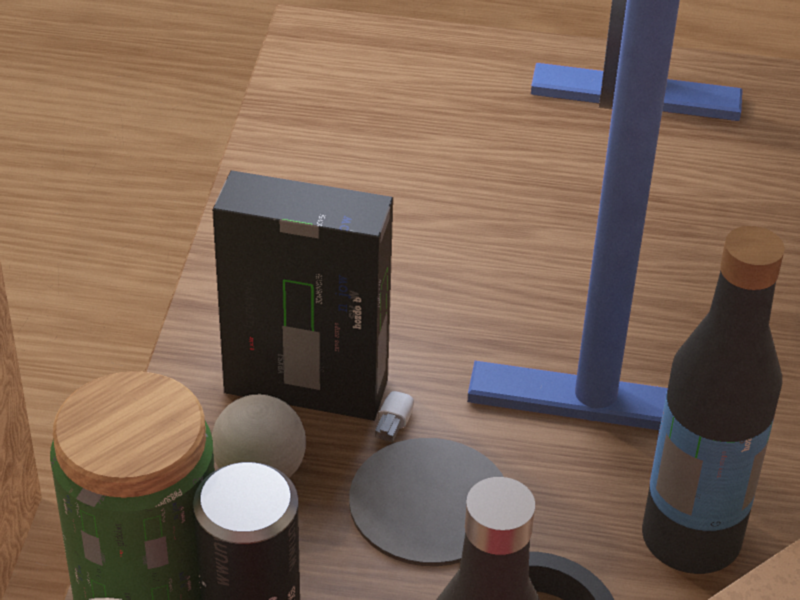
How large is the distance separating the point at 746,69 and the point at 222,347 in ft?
1.739

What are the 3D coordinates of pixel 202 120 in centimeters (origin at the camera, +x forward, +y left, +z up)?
(246.6, 27.3, 24.8)

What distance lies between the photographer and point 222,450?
1.051 meters

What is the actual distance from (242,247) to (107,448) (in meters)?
0.186

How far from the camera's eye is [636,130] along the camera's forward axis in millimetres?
969

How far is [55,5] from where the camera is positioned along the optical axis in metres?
2.658

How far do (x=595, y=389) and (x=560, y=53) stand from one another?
397mm

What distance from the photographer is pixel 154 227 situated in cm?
230.2

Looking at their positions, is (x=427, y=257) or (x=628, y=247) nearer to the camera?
(x=628, y=247)

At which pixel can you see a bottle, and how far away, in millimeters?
[718,415], 951 millimeters

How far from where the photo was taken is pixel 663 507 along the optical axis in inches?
40.20

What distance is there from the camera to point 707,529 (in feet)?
3.328

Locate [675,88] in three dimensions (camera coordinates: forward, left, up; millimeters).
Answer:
(1366, -211, 162)

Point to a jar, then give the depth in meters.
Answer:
(131,486), 0.893 meters

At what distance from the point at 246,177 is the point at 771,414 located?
0.332 m

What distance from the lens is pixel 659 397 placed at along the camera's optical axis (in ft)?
3.703

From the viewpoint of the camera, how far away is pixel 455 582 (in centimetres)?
81.7

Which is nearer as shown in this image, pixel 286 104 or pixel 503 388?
pixel 503 388

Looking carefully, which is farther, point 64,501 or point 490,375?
point 490,375
